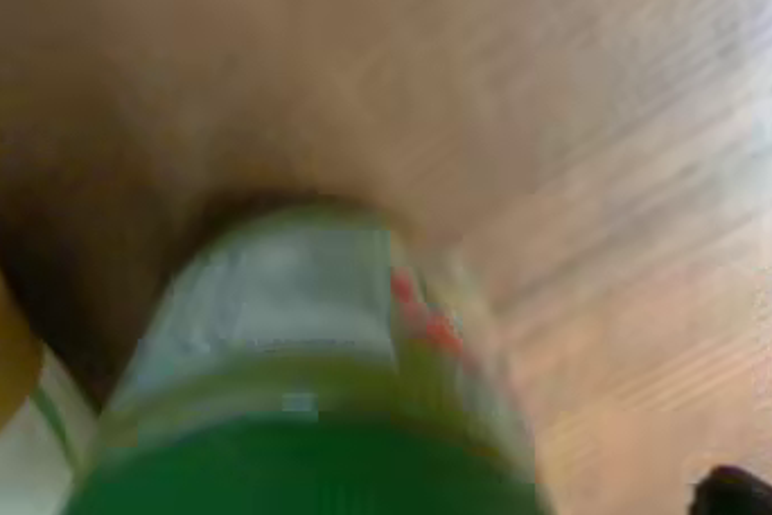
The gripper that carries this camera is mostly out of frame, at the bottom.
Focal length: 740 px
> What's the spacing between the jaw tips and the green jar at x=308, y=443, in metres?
Around 0.017 metres, I'd say.
